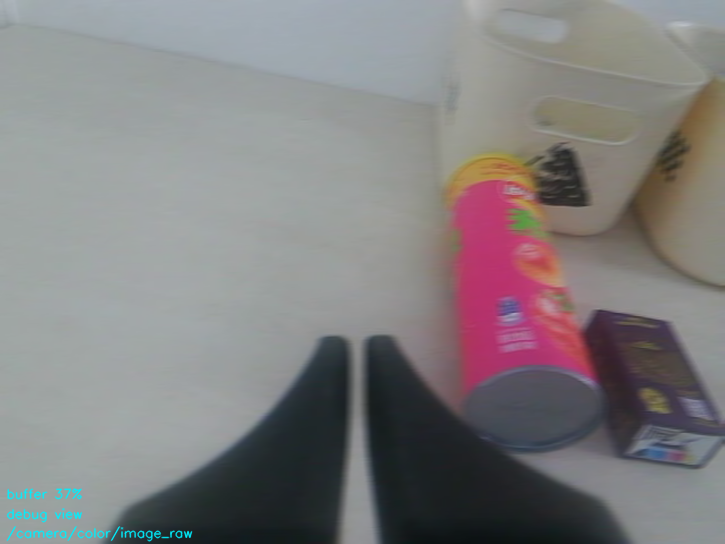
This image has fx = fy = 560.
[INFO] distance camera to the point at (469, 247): 14 inches
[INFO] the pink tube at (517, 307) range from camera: 12 inches
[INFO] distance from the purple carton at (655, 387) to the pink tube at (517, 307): 3 inches
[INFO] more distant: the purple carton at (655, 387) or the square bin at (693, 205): the square bin
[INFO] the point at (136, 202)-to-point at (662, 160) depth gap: 3 inches
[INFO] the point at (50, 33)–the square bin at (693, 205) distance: 27 inches
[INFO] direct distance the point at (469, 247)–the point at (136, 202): 10 inches
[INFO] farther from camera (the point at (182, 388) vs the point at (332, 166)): the point at (332, 166)
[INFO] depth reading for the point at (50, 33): 25 inches
